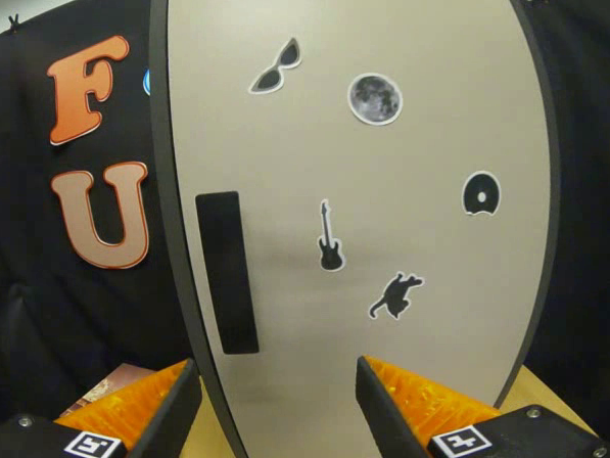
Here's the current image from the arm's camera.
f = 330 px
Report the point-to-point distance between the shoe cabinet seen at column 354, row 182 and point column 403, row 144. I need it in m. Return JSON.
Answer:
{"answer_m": 0.053}
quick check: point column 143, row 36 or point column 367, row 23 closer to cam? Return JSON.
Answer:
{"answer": "point column 367, row 23"}
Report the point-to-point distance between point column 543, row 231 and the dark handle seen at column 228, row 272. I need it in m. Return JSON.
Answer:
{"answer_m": 0.309}
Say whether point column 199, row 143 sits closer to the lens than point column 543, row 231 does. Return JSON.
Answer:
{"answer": true}
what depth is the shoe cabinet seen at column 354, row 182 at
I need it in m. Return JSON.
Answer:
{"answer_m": 0.252}
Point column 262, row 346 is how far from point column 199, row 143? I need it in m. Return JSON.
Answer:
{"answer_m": 0.203}
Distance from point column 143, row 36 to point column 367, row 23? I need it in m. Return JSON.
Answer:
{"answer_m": 0.708}
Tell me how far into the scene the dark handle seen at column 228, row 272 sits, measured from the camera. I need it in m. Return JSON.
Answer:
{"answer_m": 0.258}
